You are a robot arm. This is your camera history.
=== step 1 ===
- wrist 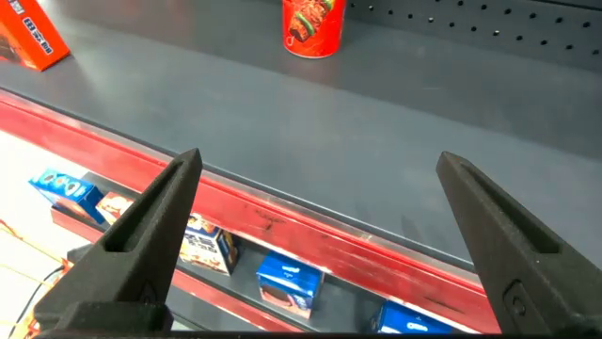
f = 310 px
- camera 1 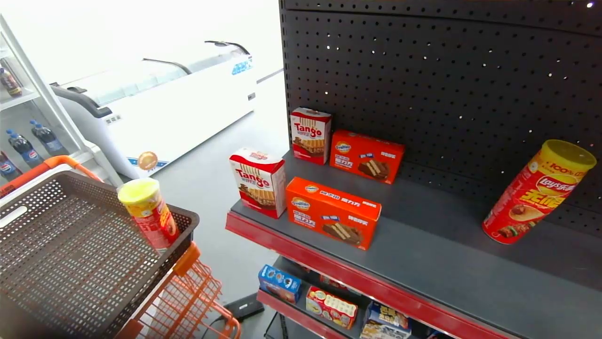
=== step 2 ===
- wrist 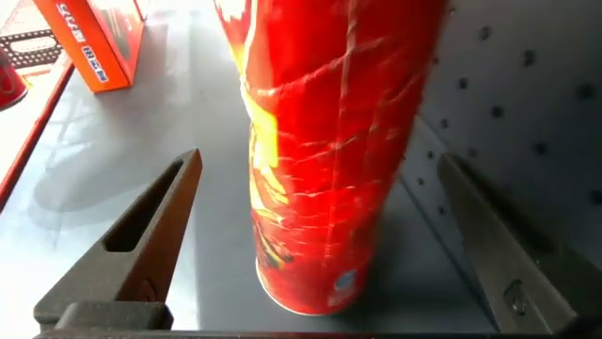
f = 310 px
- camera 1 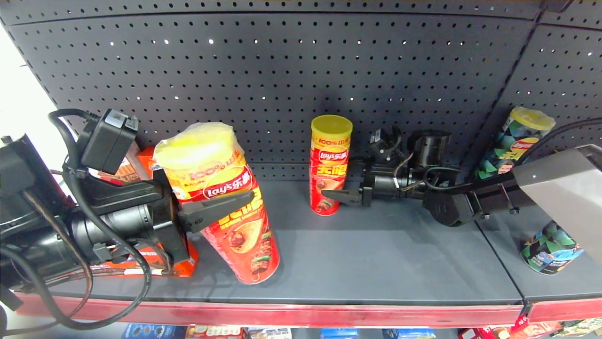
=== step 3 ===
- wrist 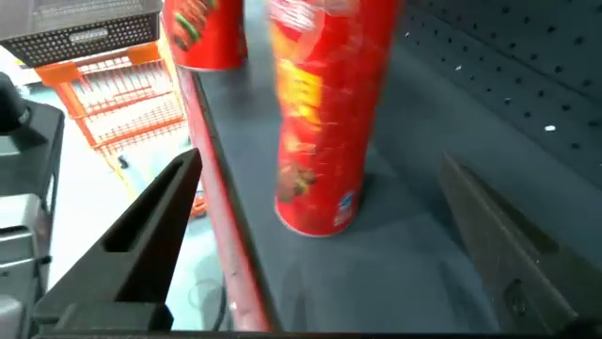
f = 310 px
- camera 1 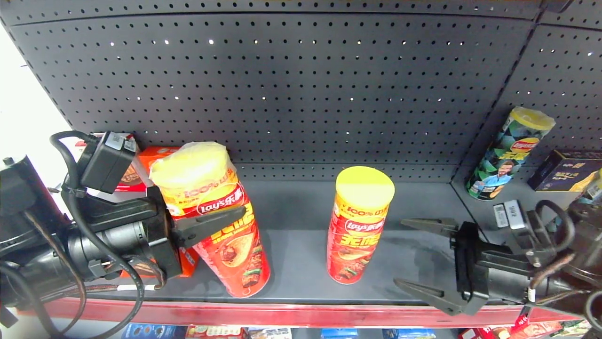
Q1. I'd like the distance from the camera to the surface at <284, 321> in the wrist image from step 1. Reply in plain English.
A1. The distance from the camera to the surface at <284, 321> in the wrist image from step 1 is 543 mm.

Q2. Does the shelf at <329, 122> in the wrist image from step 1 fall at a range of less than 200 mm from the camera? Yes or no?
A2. No.

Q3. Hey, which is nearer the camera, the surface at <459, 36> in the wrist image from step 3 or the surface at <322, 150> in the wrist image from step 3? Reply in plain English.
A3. Of the surface at <459, 36> in the wrist image from step 3 and the surface at <322, 150> in the wrist image from step 3, the one in front from the camera's view is the surface at <322, 150> in the wrist image from step 3.

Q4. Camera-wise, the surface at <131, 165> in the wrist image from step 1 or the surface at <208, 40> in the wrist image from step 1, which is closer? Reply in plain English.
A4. The surface at <131, 165> in the wrist image from step 1 and the surface at <208, 40> in the wrist image from step 1 differ in depth, and the closer of them is the surface at <131, 165> in the wrist image from step 1.

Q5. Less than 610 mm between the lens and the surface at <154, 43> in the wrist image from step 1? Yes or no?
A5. Yes.

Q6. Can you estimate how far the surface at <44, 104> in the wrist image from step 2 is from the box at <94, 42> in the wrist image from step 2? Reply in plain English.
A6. The direct distance between the box at <94, 42> in the wrist image from step 2 and the surface at <44, 104> in the wrist image from step 2 works out to 88 mm.

